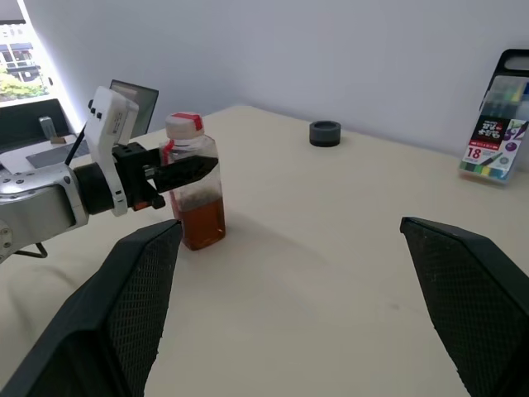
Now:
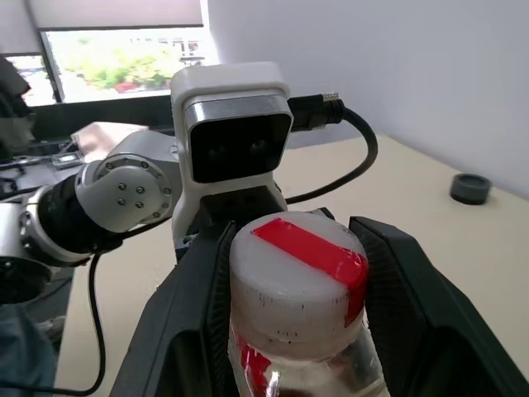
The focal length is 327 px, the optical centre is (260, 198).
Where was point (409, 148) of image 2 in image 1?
[270, 112]
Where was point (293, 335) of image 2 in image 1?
moved
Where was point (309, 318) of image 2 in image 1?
moved
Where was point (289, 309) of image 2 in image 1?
moved
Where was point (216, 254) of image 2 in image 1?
on the gripper
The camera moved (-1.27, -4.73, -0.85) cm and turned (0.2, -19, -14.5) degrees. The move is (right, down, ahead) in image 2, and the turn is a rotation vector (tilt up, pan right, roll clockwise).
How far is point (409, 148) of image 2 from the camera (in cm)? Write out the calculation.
In image 1: (270, 112)
Lens distortion: small
Corrected for the turn = (270, 112) rotated by (-0.2, 19, 14.5) degrees = (406, 127)
Disparity in y = 127 − 148 = -21 px
Pixels from centre = 127 − 198 = -71 px
Depth = (focal length × move down − pixels from centre × move ahead) / disparity = (327 × (-4.73) − (-71) × (-0.85)) / (-21) = (-1546.71 − 60.35) / (-21) = -1607.06 / (-21) = 76.5 cm
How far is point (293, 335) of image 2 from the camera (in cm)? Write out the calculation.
In image 1: it moved, so can't triangulate
Estimated depth ≈ 7.7 cm
